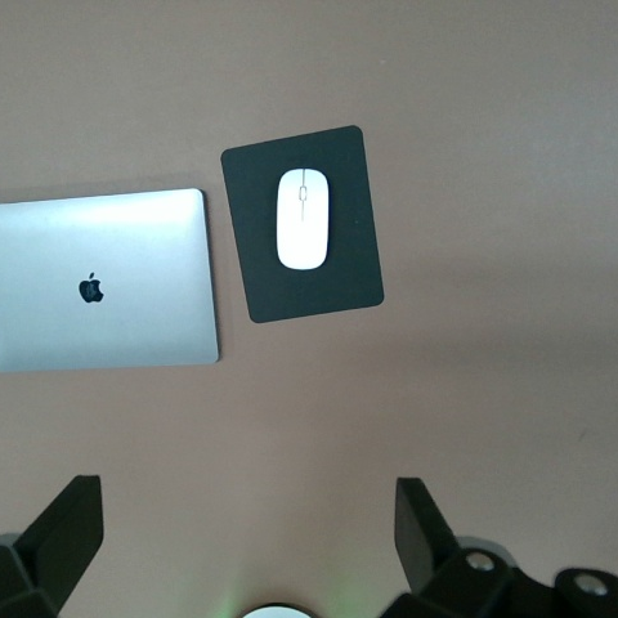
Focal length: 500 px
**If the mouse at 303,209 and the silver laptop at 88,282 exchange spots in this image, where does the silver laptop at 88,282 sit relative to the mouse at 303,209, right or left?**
right

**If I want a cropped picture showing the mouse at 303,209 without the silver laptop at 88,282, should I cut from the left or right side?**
left

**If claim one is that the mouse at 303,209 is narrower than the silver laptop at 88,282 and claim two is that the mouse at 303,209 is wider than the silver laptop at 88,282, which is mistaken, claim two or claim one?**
claim two

